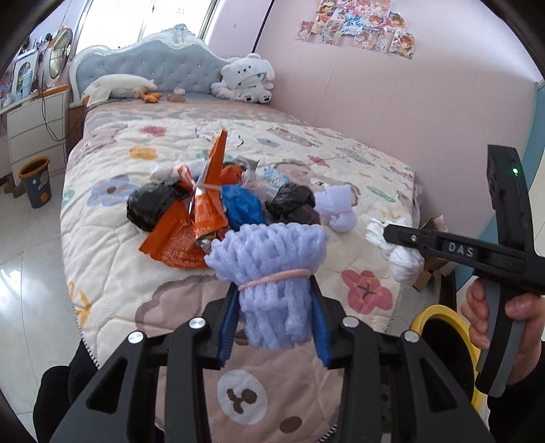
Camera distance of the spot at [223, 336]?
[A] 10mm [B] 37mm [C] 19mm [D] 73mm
D

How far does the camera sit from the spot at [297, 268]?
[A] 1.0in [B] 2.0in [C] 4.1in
C

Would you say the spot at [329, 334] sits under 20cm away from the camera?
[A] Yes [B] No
A

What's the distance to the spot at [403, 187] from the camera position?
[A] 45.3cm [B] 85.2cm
B

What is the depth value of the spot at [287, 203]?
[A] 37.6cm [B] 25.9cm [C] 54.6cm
B

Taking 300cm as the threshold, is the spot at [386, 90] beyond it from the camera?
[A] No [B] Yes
A

